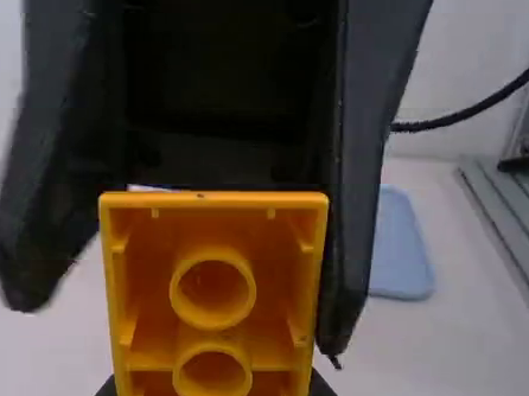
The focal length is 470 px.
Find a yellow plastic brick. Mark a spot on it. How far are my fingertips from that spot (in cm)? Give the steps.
Where the fingertips would meet: pixel (213, 394), depth ≈ 9.5 cm
Yellow plastic brick: pixel (212, 272), depth ≈ 8.1 cm
Forward = object depth − fingertip depth = 8.1 − 9.5 = -1.4 cm
Right of the fingertips ≈ 0.0 cm
Down from the fingertips ≈ -2.6 cm
Straight-line distance = √(forward² + right² + down²) = √((-1.4)² + 0.0² + (-2.6)²) = 3.0 cm
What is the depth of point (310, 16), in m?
0.11
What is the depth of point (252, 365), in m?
0.08
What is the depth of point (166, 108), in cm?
13.1
